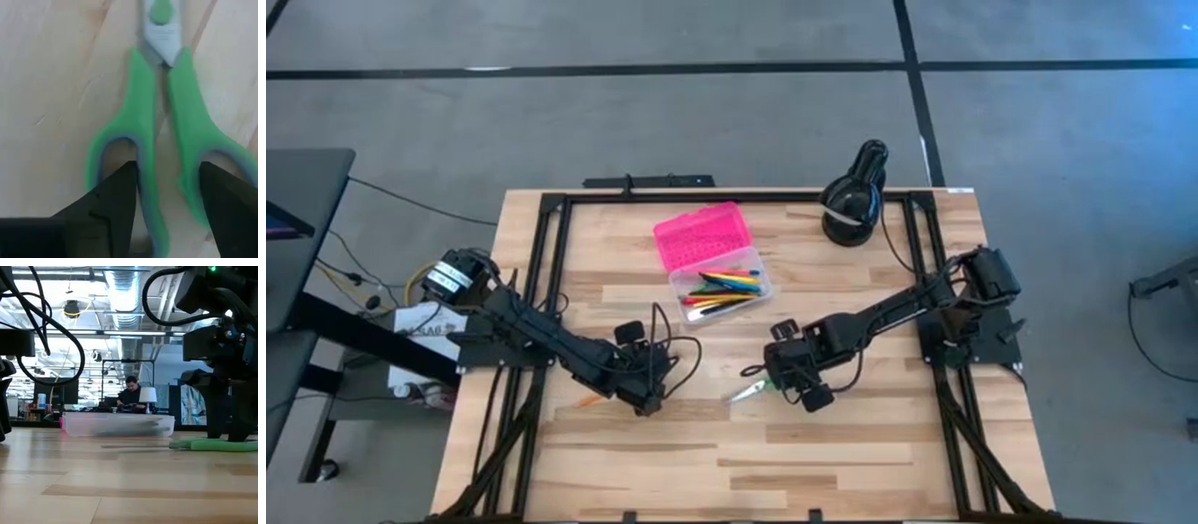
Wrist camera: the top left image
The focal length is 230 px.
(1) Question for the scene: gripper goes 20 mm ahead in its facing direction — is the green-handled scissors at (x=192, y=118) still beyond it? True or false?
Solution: false
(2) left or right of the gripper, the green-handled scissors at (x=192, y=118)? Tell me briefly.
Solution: I'd say right.
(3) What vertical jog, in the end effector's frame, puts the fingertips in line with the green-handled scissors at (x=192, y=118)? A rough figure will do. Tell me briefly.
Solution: About 23 mm up.
